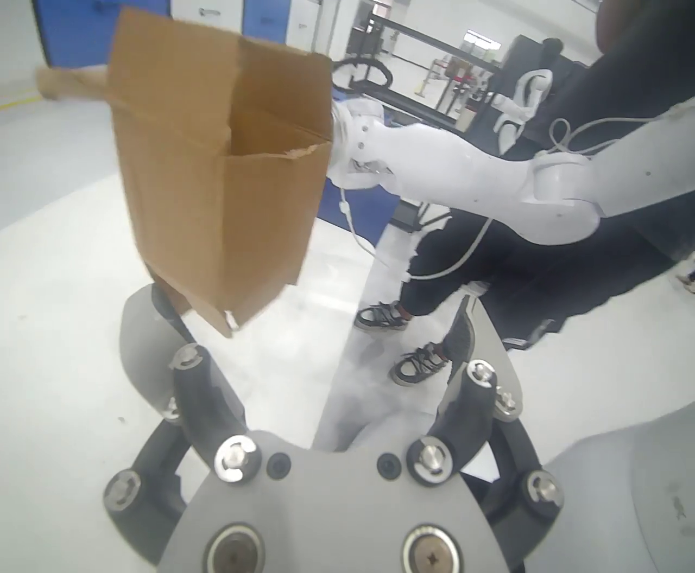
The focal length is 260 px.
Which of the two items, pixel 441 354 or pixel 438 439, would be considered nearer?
pixel 438 439

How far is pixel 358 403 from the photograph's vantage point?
3.618 feet

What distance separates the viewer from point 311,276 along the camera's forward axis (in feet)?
1.664

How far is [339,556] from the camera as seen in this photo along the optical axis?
4.4cm

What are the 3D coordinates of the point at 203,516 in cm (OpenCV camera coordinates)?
(-2.7, 4.6, 4.9)

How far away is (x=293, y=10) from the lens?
4.009 metres

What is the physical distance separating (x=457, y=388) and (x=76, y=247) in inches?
22.65

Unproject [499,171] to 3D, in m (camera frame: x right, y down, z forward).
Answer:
(0.211, -0.150, 0.330)

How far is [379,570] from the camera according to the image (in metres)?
0.043

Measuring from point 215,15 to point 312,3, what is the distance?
7.705ft

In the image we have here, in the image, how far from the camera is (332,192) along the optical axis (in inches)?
25.36

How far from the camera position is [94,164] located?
1.583 meters

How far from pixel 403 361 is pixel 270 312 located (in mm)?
933

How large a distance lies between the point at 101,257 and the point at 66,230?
0.095 metres

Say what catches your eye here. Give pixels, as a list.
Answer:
- carton (218, 179)

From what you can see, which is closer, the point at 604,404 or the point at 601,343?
the point at 604,404

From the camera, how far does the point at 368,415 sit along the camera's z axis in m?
1.075

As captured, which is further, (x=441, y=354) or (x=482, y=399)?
(x=441, y=354)
